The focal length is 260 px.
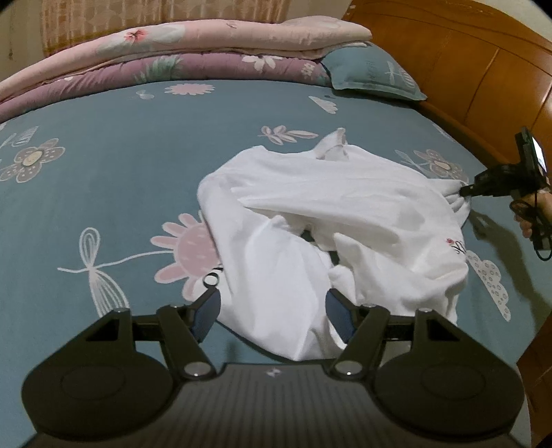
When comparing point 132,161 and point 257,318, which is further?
point 132,161

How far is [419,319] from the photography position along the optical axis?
8.1cm

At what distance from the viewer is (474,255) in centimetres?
31.9

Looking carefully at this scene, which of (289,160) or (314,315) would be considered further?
(289,160)

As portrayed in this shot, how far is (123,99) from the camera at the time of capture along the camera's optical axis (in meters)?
0.570

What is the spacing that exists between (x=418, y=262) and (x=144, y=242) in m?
0.280

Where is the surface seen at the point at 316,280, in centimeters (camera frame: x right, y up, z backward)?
(3.6, -4.1, -21.9)

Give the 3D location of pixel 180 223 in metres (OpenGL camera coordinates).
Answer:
(-0.107, 0.011, -0.282)

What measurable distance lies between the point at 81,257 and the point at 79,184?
0.152m

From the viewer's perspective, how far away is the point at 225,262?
0.238 m

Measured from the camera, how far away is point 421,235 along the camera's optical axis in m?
0.233

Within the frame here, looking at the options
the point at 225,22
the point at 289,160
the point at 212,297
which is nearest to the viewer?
the point at 212,297

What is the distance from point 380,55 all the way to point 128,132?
95.2cm

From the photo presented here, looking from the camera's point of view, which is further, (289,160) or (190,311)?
(289,160)

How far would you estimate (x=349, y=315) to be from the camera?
0.107 m

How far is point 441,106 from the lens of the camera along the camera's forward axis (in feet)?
2.560

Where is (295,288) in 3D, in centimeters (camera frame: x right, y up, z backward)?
(1.8, -4.8, -21.9)

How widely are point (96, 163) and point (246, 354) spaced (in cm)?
37.7

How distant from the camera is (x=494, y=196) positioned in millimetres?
290

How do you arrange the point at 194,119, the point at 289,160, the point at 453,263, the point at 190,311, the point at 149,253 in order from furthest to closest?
the point at 194,119 > the point at 289,160 > the point at 149,253 > the point at 453,263 > the point at 190,311

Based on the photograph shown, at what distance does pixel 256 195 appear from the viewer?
0.966ft

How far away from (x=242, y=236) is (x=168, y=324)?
168mm

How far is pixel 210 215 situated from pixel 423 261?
0.740 ft
